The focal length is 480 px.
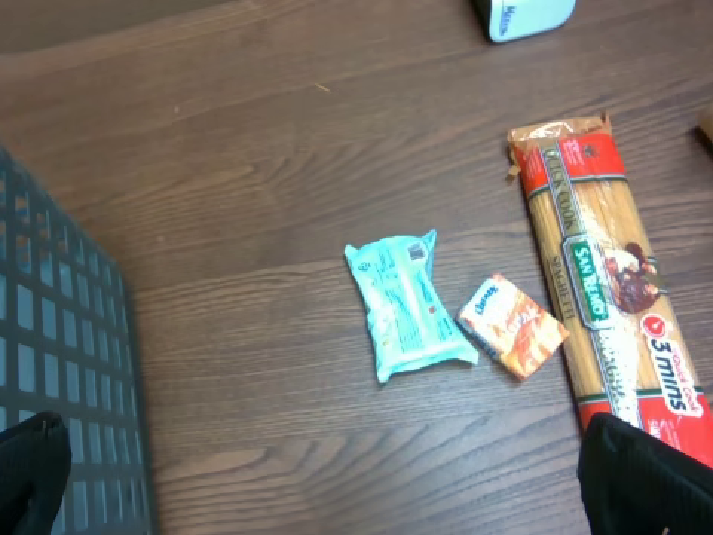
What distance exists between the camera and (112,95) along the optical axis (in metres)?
0.564

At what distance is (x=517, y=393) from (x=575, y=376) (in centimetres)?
4.5

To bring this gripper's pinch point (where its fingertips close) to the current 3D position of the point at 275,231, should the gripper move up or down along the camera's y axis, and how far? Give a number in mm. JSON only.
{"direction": "up", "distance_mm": 70}

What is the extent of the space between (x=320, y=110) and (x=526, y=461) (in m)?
0.392

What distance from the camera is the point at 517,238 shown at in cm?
45.3

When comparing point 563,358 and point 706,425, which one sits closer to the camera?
point 706,425

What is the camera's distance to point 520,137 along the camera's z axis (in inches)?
18.39

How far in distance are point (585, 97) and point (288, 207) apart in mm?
319

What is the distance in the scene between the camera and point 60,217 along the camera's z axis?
331mm

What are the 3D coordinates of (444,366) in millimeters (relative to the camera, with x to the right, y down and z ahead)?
(74, 84, 415)

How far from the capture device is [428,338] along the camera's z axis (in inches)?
15.59

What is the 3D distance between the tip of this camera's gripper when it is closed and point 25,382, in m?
0.224

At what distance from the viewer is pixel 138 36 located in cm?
59.8

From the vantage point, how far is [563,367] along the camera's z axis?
40.8 centimetres

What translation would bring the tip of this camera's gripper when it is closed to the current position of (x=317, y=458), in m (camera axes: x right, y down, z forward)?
(-0.024, 0.124, 0.302)

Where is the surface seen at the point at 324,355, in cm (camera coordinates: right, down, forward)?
(-2.9, 7.8, 42.7)

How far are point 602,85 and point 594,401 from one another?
12.68 inches

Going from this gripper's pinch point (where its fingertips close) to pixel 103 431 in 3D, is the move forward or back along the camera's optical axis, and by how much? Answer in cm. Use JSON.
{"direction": "forward", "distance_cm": 21.7}

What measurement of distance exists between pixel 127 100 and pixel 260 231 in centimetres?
25.8

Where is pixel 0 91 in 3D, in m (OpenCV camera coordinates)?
(-0.462, -0.229, 0.586)

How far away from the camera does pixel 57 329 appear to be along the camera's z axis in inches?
11.26

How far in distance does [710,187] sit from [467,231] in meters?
0.218

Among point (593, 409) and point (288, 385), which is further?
point (288, 385)

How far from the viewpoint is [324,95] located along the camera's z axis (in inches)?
21.02

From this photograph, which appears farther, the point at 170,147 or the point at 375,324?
the point at 170,147

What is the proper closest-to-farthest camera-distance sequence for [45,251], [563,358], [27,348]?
1. [27,348]
2. [45,251]
3. [563,358]

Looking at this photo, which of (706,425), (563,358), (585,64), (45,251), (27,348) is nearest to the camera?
(27,348)
